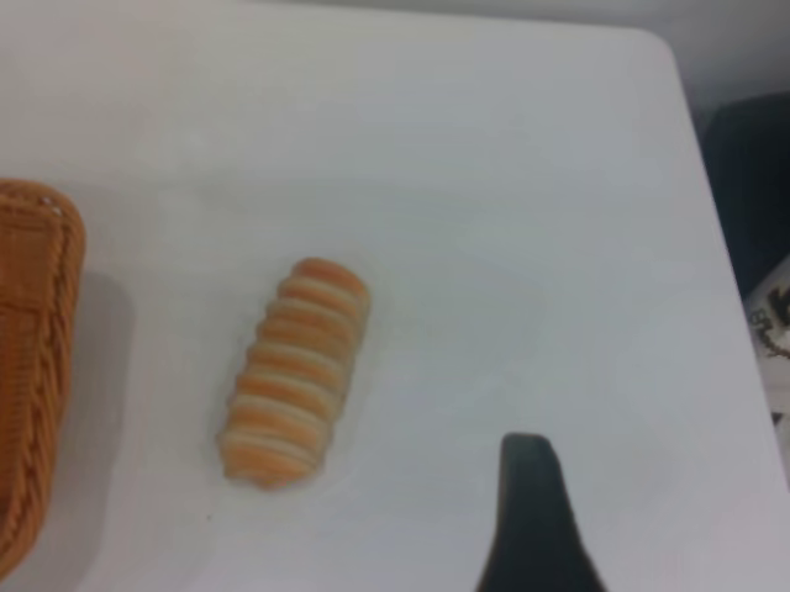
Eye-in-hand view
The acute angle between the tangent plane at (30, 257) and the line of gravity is 25 deg.
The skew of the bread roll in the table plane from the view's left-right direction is 77 deg.
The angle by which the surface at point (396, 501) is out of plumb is 90 deg.
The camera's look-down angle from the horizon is 61 deg.
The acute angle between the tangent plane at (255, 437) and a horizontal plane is 15 deg.
